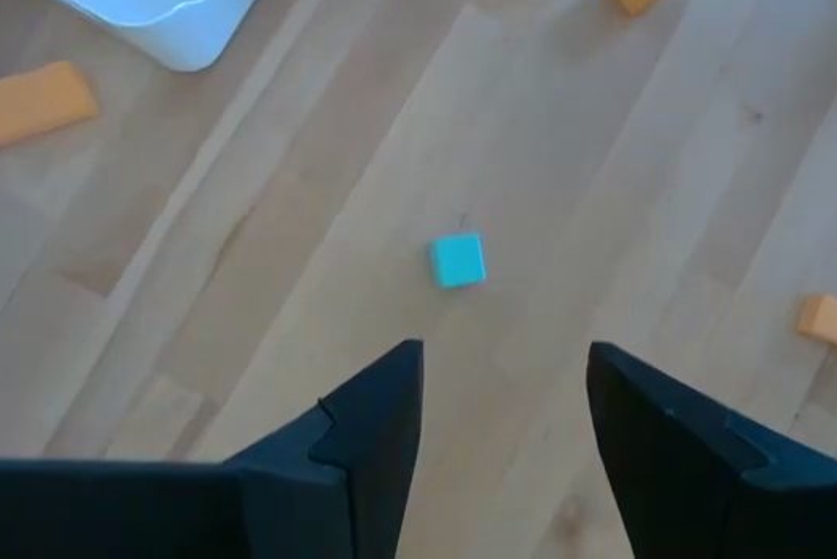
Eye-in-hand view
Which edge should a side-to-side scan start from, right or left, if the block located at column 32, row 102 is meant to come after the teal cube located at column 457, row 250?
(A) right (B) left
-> (A) right
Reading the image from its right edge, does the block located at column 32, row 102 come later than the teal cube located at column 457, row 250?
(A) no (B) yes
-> (B) yes
